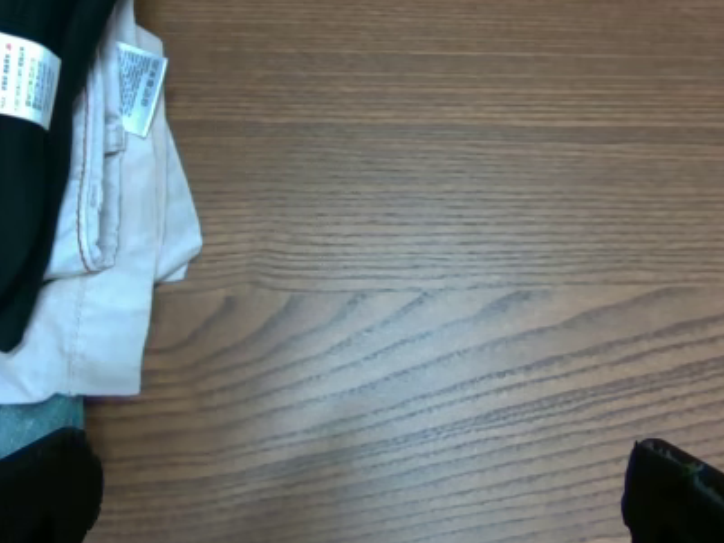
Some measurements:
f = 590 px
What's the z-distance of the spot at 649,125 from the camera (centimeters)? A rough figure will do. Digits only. 33
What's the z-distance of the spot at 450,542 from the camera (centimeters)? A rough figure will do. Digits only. 27
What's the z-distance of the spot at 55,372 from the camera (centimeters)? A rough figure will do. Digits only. 22
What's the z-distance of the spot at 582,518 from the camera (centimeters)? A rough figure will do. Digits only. 28
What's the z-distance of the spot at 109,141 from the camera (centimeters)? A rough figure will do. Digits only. 25
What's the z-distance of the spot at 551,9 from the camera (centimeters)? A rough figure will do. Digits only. 34
